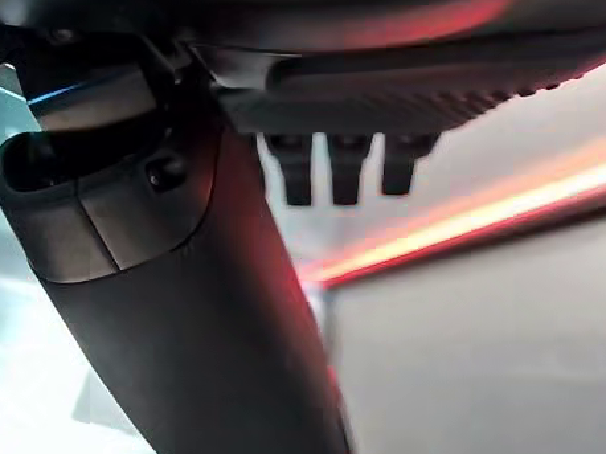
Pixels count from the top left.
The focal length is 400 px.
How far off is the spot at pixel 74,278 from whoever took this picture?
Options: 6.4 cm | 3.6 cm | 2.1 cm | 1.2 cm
6.4 cm
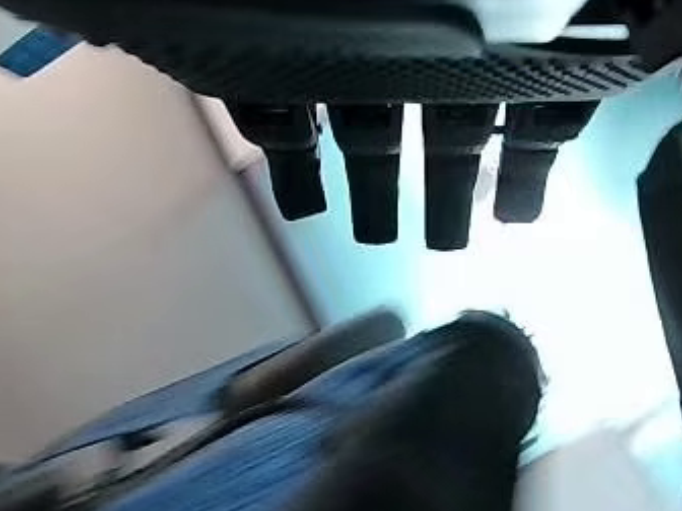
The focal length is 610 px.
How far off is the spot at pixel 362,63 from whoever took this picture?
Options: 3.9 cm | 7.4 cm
7.4 cm
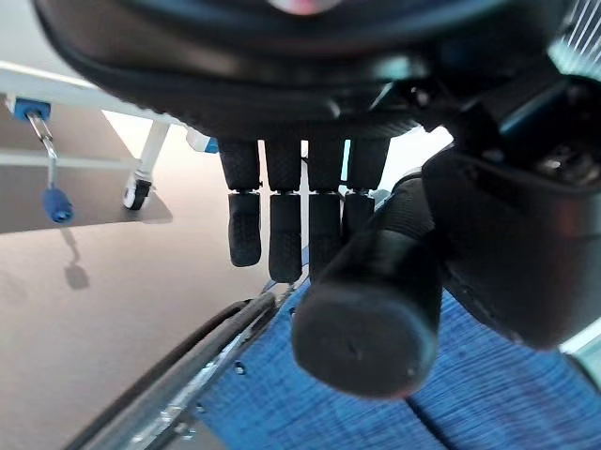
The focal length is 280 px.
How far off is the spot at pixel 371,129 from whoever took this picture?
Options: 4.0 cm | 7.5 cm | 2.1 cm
7.5 cm
